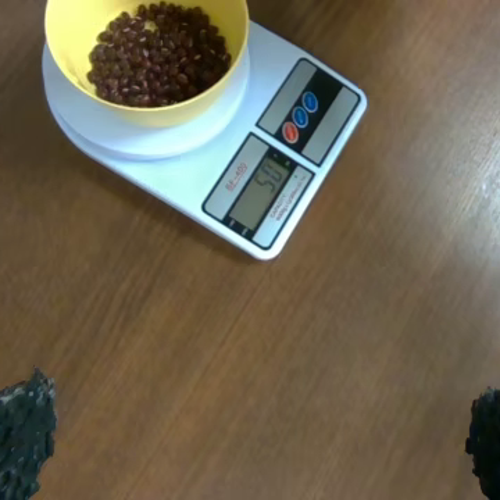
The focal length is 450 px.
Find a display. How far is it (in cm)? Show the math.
Location: (271, 175)
Endpoints: (240, 223), (278, 164)
Size in pixels = sqrt((278 - 240)^2 + (223 - 164)^2) = 70 px
Real size ≈ 5.1 cm
Depth = focal length * real size / size in pixels = 450 * 5.1 / 70 = 32.8 cm
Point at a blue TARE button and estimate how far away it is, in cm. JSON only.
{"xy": [299, 115], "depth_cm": 33.1}
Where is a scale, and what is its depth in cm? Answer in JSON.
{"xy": [234, 165], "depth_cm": 31.8}
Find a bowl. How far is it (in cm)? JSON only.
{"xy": [70, 39], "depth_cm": 27.8}
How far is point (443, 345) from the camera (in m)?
0.325
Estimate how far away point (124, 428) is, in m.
0.299
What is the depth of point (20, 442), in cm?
8.3
